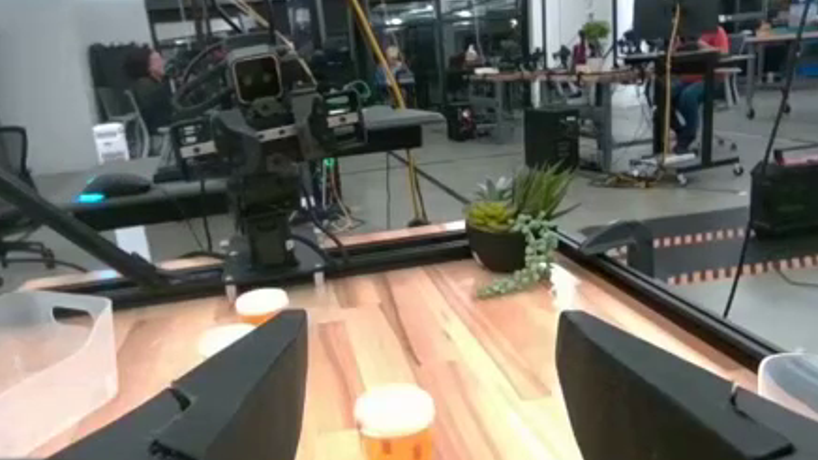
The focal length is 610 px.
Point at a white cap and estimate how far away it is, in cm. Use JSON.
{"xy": [393, 410], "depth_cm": 35.1}
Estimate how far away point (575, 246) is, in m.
0.734
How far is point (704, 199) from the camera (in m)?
3.822
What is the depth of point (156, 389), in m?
0.528
